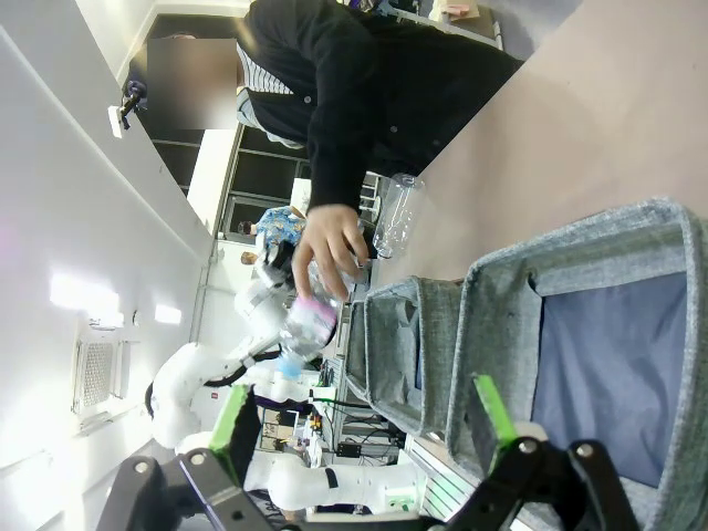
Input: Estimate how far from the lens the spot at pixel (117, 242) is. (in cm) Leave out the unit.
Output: 291
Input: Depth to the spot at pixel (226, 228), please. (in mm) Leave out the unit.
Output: 5606
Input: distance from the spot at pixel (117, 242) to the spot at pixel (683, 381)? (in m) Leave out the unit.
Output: 3.50
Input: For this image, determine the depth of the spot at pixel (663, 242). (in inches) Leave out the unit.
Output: 9
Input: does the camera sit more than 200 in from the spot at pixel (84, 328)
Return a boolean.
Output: false
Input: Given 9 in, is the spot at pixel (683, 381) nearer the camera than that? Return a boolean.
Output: true
